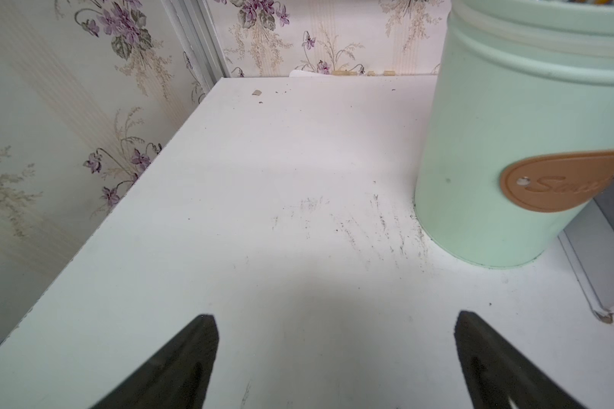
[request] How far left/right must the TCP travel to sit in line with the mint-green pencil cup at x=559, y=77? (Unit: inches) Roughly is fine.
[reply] Should be 3 in right.
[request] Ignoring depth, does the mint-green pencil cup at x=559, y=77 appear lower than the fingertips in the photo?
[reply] No.
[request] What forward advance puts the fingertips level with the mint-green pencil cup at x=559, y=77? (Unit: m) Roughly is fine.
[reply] 0.04 m or so.
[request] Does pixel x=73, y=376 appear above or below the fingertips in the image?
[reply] Pixel x=73, y=376 appears below the fingertips in the image.
